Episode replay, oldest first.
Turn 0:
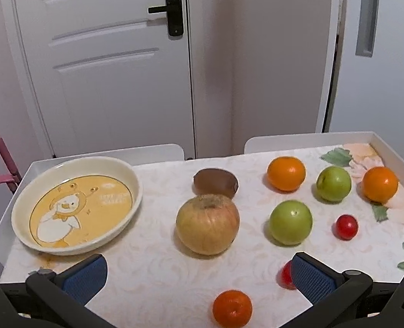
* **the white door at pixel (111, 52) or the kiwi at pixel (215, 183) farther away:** The white door.
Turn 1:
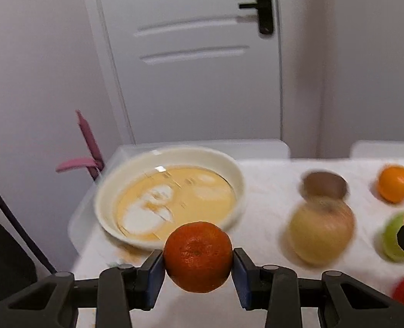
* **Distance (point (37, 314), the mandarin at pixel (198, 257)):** 3.3 in.
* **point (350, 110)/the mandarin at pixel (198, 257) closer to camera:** The mandarin at pixel (198, 257).
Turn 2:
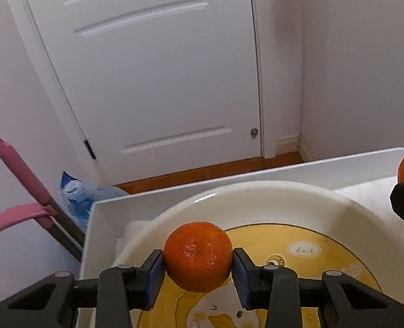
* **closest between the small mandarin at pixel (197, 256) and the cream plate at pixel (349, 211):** The small mandarin.
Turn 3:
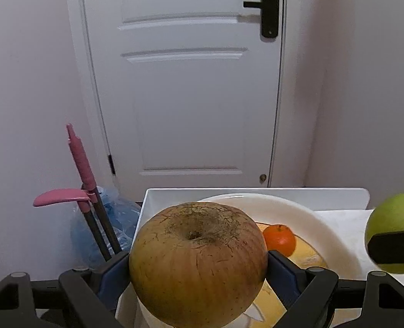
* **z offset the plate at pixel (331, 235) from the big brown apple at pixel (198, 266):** 6.0 in.
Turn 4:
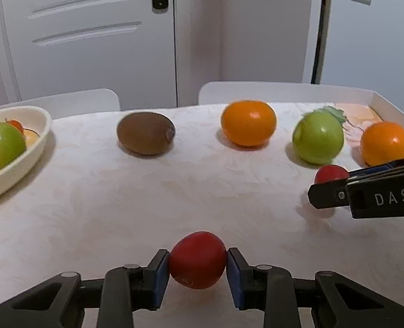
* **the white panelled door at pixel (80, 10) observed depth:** 39.2 in.
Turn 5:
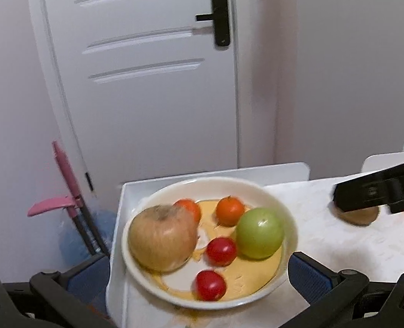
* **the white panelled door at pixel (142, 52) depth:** 43.7 in.
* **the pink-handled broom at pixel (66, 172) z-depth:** 18.5 in.
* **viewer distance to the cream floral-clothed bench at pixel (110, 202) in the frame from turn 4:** 9.1 in.
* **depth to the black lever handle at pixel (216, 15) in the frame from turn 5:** 41.3 in.
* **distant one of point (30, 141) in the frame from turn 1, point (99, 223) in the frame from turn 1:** Point (30, 141) in the frame from turn 1.
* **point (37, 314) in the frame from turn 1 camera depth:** 2.4 in.
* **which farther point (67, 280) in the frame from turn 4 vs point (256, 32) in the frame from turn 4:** Point (256, 32) in the frame from turn 4.
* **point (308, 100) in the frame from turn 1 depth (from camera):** 49.4 in.
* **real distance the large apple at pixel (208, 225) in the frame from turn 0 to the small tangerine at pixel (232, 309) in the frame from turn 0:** 3.7 in.
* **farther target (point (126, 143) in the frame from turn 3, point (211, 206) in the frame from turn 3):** Point (126, 143) in the frame from turn 3.
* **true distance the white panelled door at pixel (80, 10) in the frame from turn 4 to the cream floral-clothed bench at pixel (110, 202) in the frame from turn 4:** 43.7 in.
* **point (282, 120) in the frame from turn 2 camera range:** 49.4 in.
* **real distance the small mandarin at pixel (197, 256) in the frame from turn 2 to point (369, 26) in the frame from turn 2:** 28.8 in.
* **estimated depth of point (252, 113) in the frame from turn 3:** 47.3 in.
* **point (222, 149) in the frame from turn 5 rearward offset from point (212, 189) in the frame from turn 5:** 39.7 in.
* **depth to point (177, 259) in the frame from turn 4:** 5.4 in.
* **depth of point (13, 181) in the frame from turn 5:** 30.9 in.
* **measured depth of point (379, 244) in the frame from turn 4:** 7.5 in.
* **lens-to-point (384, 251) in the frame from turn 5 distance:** 11.7 in.
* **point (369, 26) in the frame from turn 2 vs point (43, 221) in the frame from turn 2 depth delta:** 9.0 in.
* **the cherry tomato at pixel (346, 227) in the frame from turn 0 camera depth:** 13.0 in.
